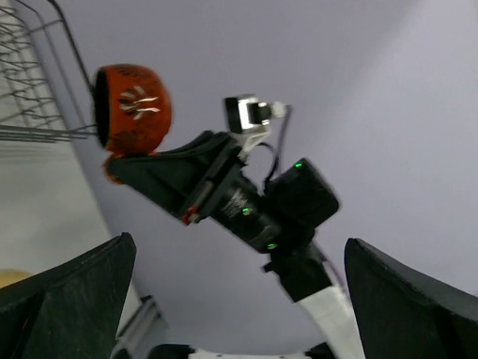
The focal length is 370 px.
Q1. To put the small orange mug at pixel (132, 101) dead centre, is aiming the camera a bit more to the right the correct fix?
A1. No

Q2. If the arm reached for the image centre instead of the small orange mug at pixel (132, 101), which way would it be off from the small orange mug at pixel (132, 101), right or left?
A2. Right

